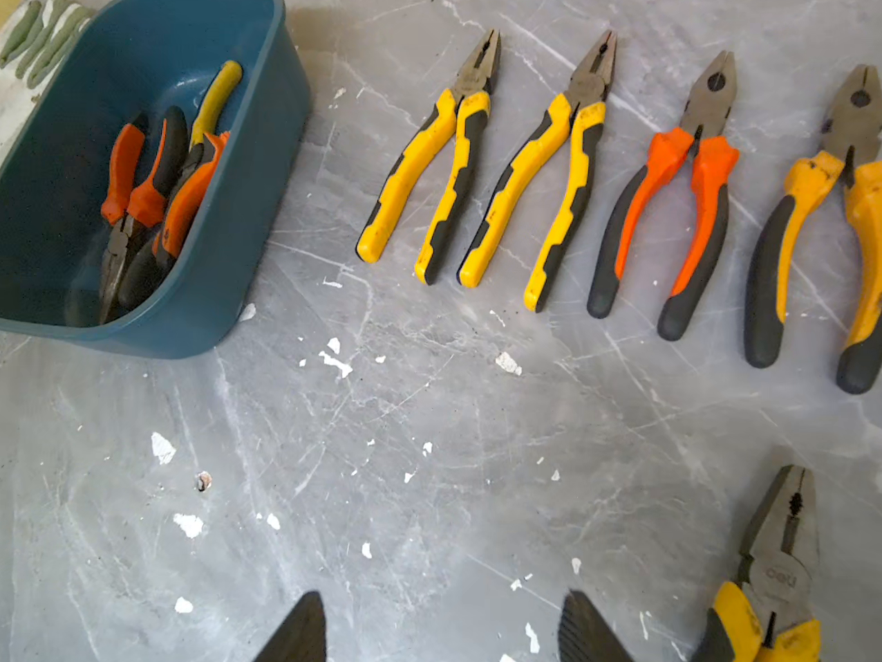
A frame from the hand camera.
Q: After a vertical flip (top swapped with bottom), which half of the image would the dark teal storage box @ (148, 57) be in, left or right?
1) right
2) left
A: 2
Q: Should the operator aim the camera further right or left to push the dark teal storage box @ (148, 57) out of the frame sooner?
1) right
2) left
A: 1
